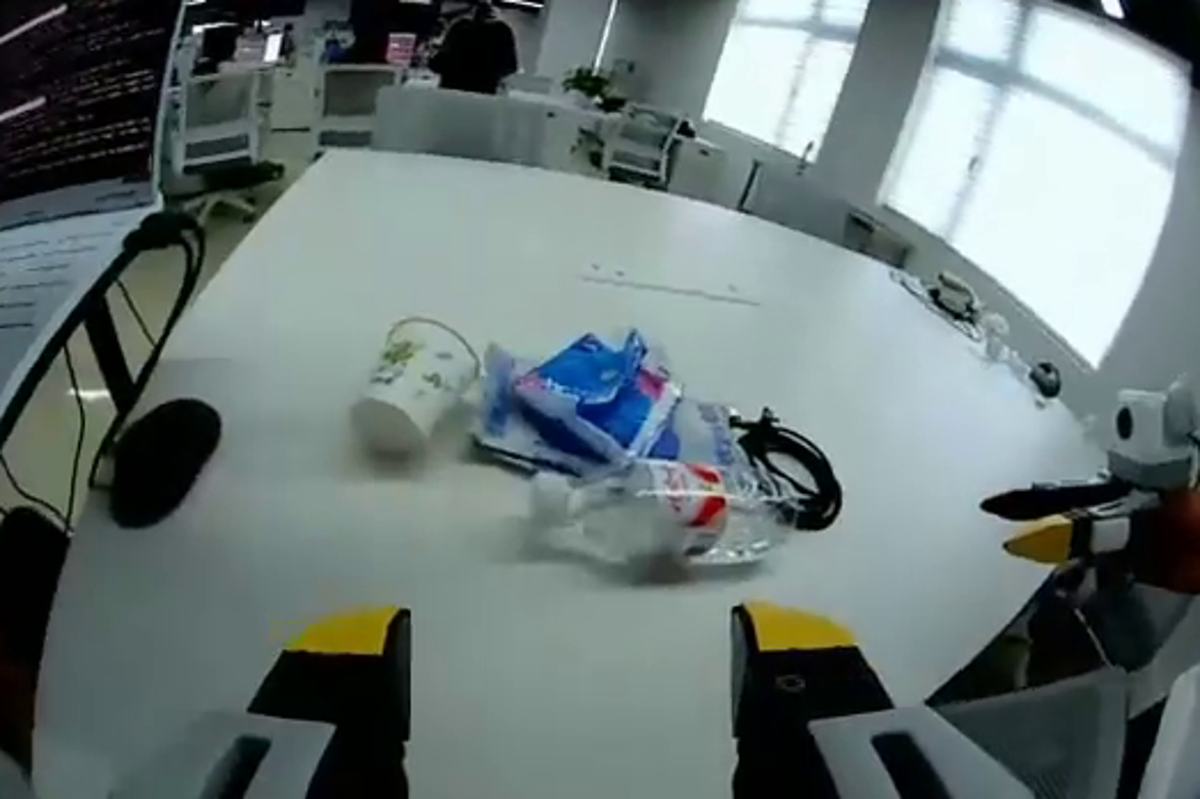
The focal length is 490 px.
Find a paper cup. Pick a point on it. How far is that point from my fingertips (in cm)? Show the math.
Where the fingertips would meet: pixel (561, 587), depth ~ 12.4 cm
Paper cup: pixel (427, 368), depth ~ 29.7 cm
Forward = object depth - fingertip depth = 29.7 - 12.4 = 17.3 cm
Right of the fingertips ~ -8.8 cm
Down from the fingertips ~ -7.0 cm
Total distance = sqrt(forward**2 + right**2 + down**2) = sqrt(17.3**2 + (-8.8)**2 + (-7.0)**2) = 20.6 cm
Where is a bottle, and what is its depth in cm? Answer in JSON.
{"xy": [652, 508], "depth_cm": 26.5}
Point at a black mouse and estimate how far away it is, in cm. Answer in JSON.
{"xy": [168, 444], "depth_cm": 22.8}
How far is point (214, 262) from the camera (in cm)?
183.3
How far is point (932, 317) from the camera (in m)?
1.095
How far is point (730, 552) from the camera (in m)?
0.291
